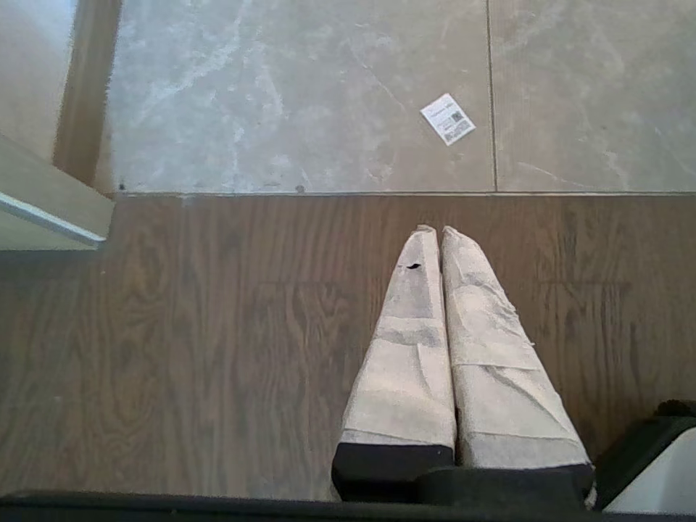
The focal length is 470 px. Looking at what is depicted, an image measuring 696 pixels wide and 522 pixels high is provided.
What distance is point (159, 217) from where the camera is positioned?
0.720 metres

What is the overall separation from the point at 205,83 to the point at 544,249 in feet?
1.919

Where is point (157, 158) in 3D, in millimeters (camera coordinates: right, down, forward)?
(-288, -156, 748)

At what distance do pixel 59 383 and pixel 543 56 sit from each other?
864 millimetres

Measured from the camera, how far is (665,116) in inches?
26.60

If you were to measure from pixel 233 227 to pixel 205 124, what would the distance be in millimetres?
179

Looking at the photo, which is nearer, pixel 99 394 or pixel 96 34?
pixel 99 394

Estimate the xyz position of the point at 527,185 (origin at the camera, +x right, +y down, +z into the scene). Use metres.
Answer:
(0.266, -0.112, 0.677)

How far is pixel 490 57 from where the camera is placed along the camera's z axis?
73.4 centimetres

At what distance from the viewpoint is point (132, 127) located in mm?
766

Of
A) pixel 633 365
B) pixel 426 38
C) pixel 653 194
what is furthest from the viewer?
pixel 426 38

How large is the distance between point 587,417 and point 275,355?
428 mm

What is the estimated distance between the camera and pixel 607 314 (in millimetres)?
621

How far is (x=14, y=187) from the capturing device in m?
0.553

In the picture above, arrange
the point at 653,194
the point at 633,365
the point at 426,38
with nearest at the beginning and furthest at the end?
the point at 633,365 → the point at 653,194 → the point at 426,38

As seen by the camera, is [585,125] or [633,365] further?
[585,125]

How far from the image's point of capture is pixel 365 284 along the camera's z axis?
0.667 m

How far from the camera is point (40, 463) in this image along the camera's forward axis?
0.662 meters

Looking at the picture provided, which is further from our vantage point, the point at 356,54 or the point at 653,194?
the point at 356,54

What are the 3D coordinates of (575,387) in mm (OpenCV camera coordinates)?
(307, 171, 605)

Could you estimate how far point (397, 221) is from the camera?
2.253 feet

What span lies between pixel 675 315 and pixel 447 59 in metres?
0.513

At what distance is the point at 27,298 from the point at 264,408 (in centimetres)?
38.6
